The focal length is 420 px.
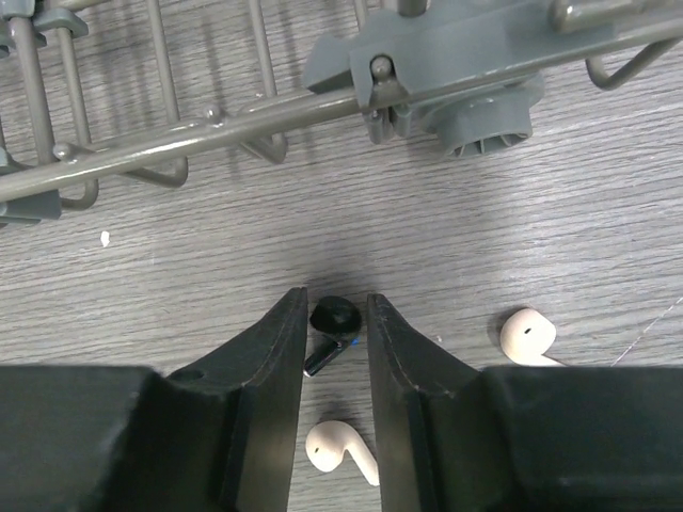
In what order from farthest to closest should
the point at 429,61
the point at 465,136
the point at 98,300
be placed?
1. the point at 98,300
2. the point at 465,136
3. the point at 429,61

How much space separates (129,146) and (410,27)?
5.2 cm

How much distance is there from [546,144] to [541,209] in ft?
0.074

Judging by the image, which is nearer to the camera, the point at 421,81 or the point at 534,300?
the point at 421,81

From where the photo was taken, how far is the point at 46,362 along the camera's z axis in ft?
0.549

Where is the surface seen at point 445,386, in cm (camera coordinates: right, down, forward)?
(1.7, 2.2, 7.1)

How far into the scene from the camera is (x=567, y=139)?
144 mm

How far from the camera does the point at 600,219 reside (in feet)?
0.471

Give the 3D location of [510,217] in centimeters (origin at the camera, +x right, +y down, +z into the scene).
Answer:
(5.9, -1.4, 14.7)

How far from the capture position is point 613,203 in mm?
143

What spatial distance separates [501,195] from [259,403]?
0.114 meters

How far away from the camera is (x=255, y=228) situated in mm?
156

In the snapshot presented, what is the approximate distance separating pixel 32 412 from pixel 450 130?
0.111 meters

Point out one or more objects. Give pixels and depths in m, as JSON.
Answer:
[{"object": "table", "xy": [597, 245], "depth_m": 0.144}, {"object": "white earbud", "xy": [339, 445], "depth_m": 0.146}, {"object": "black earbud", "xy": [334, 315], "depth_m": 0.146}, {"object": "rack", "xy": [213, 132], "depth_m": 0.072}]

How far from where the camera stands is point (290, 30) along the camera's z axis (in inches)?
6.00

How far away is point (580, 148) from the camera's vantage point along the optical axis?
0.470 ft

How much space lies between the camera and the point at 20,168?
8.4cm

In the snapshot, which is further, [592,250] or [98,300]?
[98,300]
